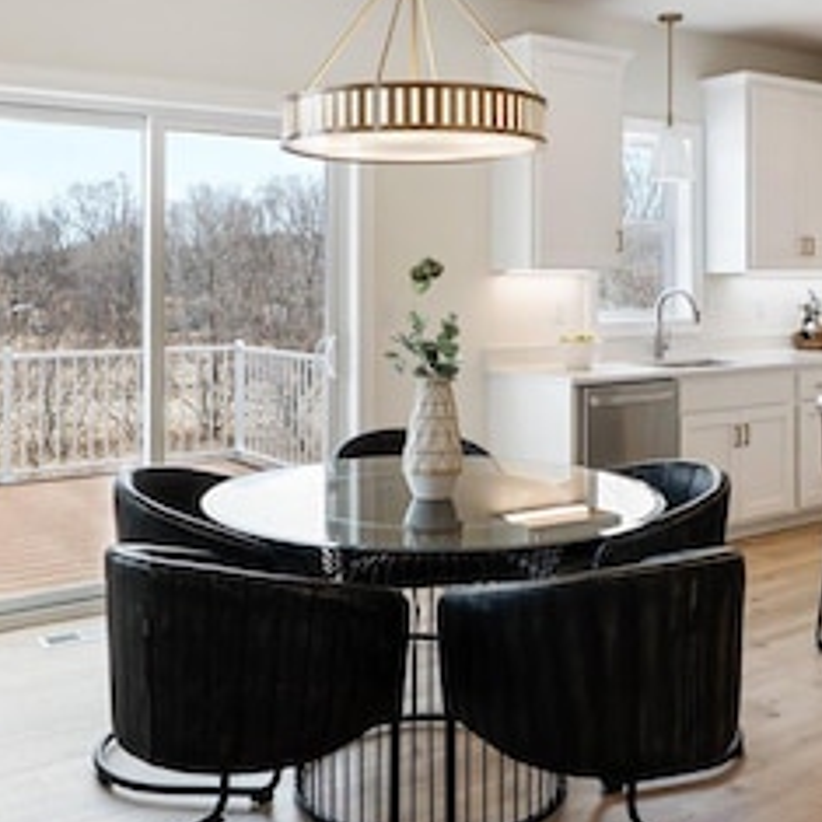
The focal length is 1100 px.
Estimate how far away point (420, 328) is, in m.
2.867
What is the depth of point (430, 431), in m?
2.938
